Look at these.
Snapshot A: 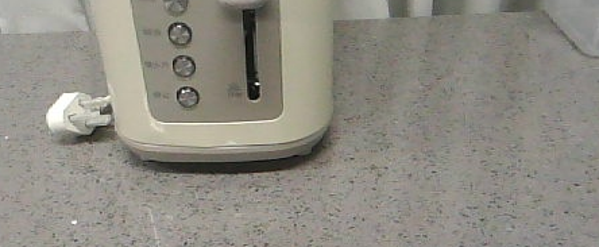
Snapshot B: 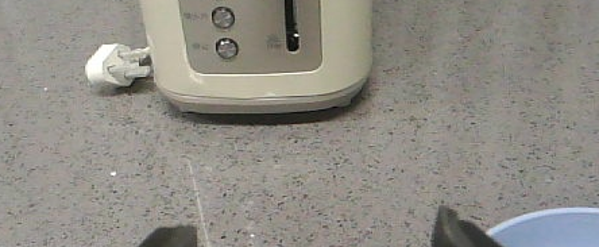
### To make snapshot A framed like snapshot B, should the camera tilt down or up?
down

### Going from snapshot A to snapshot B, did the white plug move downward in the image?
no

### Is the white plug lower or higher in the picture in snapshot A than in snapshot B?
lower

